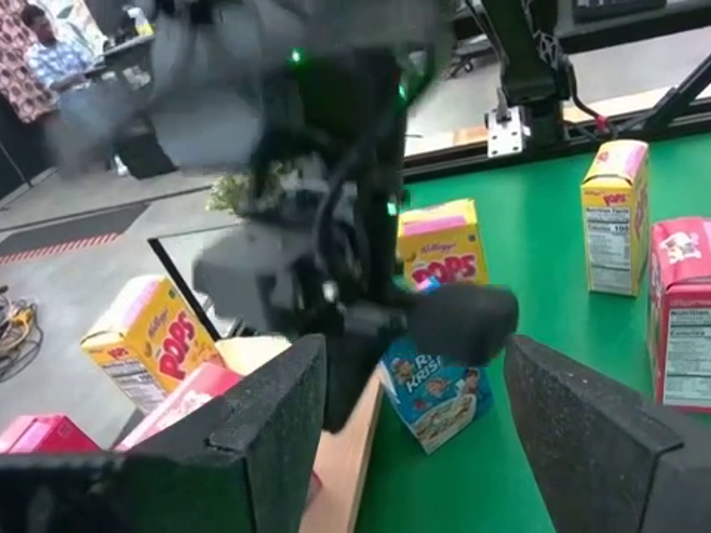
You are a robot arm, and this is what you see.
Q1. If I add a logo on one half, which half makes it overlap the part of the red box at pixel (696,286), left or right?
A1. Right

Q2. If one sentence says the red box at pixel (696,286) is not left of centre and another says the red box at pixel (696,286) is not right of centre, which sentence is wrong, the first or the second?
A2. The second

